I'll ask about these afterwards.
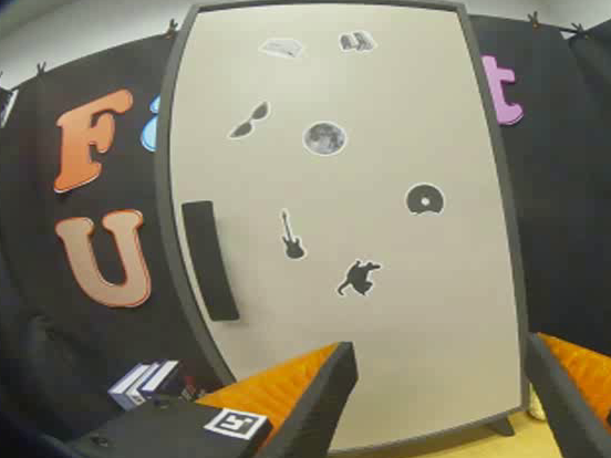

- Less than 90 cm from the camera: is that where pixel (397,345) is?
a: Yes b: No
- a: Yes
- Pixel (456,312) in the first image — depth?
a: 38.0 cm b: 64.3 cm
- a: 38.0 cm
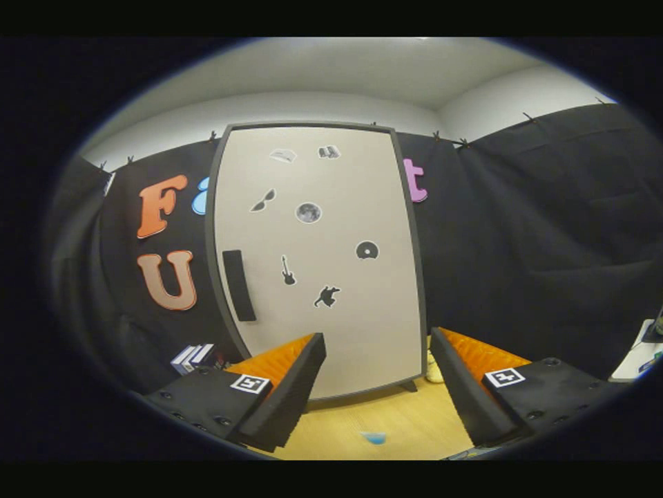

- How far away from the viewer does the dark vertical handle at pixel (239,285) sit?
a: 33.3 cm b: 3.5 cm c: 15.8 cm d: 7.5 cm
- a: 33.3 cm
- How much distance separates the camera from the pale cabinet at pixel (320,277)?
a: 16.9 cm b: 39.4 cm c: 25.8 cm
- b: 39.4 cm
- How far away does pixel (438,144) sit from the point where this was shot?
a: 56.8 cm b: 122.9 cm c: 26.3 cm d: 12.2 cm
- b: 122.9 cm
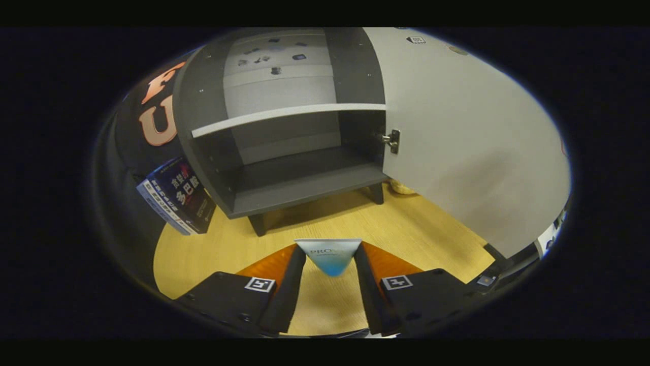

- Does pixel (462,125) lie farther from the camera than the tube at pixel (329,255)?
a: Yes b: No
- a: Yes
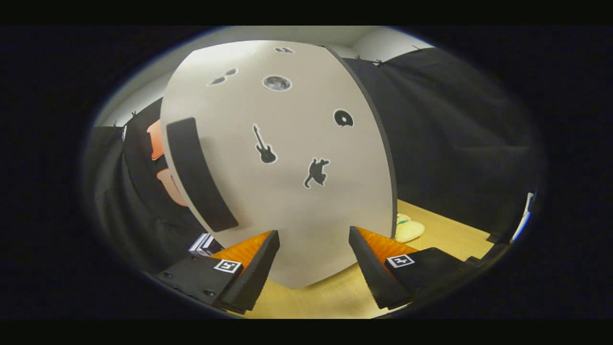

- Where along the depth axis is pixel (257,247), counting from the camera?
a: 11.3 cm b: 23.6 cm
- a: 11.3 cm
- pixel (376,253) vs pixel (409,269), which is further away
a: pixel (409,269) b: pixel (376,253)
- b: pixel (376,253)
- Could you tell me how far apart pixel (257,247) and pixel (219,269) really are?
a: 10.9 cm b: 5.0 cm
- b: 5.0 cm
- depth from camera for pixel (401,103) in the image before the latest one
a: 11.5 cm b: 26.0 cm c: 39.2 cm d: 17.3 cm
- b: 26.0 cm
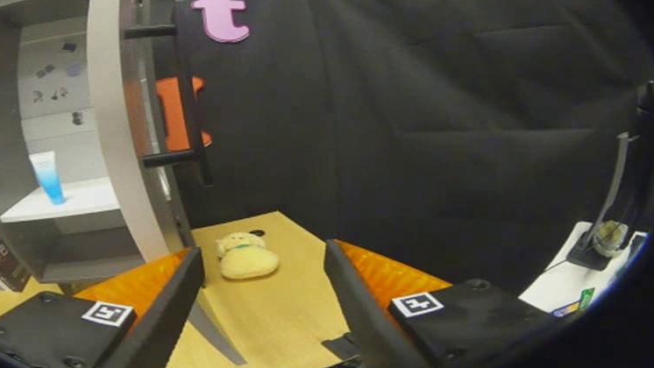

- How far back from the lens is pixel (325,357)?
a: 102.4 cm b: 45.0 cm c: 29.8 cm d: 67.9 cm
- b: 45.0 cm
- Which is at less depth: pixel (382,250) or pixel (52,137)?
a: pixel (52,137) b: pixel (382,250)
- a: pixel (52,137)
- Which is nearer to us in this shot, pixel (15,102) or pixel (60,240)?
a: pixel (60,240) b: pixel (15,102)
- b: pixel (15,102)
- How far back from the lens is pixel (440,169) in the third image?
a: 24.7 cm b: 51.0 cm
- a: 24.7 cm
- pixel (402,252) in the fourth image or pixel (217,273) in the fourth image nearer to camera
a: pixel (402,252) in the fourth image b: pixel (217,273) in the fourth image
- b: pixel (217,273) in the fourth image
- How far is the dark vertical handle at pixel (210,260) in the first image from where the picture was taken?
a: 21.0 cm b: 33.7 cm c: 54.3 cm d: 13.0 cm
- b: 33.7 cm
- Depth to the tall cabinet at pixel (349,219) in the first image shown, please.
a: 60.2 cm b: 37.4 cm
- b: 37.4 cm
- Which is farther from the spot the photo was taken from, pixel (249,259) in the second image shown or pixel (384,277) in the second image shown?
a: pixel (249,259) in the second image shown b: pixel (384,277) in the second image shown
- b: pixel (384,277) in the second image shown
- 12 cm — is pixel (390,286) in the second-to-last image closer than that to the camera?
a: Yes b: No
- a: Yes
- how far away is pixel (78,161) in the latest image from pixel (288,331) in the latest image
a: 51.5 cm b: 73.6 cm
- b: 73.6 cm
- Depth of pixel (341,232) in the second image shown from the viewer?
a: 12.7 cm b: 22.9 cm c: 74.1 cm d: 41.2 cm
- d: 41.2 cm
